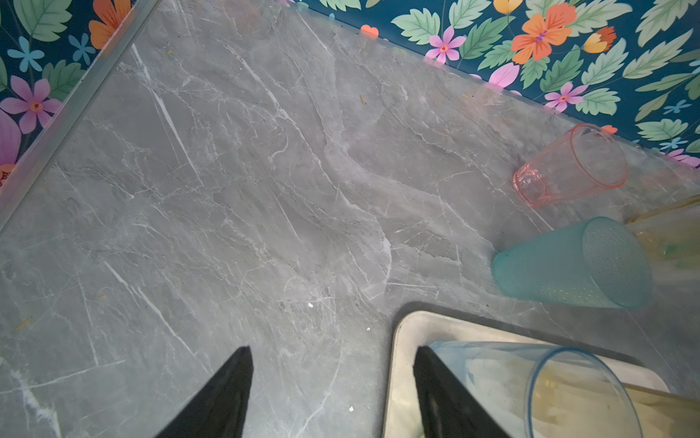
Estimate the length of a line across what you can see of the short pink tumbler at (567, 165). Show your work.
Physical span: about 7.5 cm
Endpoints: (559, 137), (576, 197)
Span in the image = sqrt((576 - 559)^2 + (197 - 137)^2) = 62 px
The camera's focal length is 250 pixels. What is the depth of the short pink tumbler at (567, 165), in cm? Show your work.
Distance from the camera = focal length * physical span / span in the image = 250 * 7.5 / 62 = 30.2 cm
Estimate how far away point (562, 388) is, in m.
0.18
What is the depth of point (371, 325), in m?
0.28
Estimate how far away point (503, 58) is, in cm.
42.3
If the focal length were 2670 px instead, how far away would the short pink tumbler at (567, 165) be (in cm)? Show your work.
Distance from the camera = focal length * physical span / span in the image = 2670 * 7.5 / 62 = 323.0 cm
